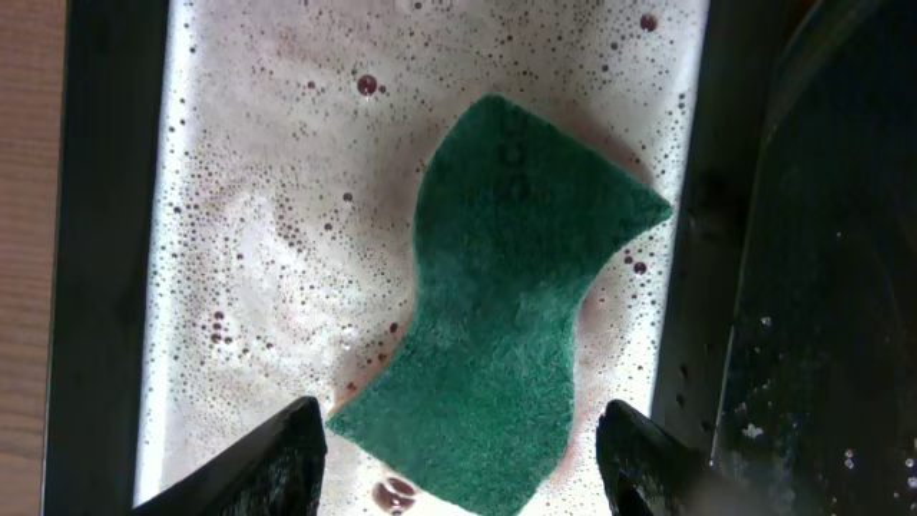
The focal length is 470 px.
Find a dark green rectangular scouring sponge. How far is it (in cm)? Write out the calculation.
Location: (500, 330)
Endpoints: (418, 485), (573, 137)
Span in pixels = sqrt((573 - 418)^2 + (485 - 137)^2) = 381 px
Physical span ≈ 11.1 cm
Distance = focal length * physical span / span in pixels = 470 * 11.1 / 381 = 13.7 cm
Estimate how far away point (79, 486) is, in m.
0.138
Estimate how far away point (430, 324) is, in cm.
14.0
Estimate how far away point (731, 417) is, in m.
0.167
